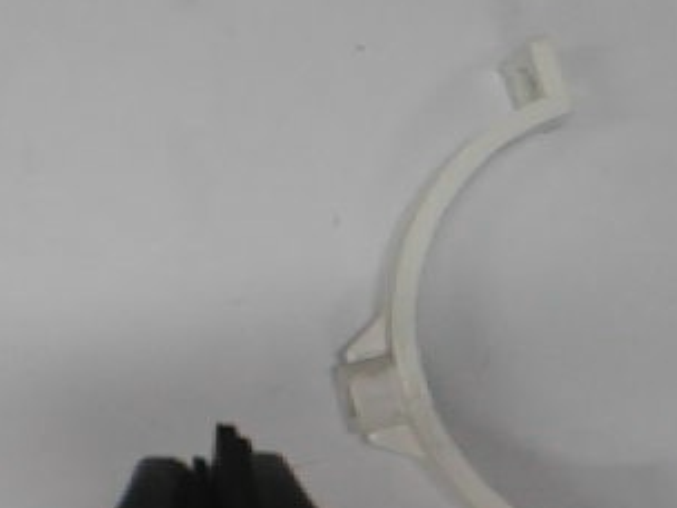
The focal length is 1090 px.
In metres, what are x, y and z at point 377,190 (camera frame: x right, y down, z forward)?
(0.010, -0.016, 0.286)

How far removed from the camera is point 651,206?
11.79 inches

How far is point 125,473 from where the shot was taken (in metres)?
0.263

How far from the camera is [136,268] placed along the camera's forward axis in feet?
0.891

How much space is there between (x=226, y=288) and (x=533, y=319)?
3.13 inches

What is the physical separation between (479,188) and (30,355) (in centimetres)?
12.3

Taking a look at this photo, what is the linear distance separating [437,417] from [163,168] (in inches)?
3.63

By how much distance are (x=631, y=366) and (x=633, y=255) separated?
1.14 inches

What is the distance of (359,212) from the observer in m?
0.284

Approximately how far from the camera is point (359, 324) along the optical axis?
280 millimetres

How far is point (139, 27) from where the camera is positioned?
0.281 meters

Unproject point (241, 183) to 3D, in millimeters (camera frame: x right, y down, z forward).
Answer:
(-25, -18, 280)

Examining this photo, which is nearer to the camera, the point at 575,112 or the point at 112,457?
the point at 112,457

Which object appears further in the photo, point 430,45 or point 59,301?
point 430,45

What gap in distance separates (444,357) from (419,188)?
4.4 cm

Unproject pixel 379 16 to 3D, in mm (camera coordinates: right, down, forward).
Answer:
(11, -63, 294)

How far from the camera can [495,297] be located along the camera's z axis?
0.288 m

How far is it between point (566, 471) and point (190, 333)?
10.1 cm

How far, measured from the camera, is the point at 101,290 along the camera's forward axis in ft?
0.883

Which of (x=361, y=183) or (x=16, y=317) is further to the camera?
(x=361, y=183)

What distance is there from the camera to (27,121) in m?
0.272
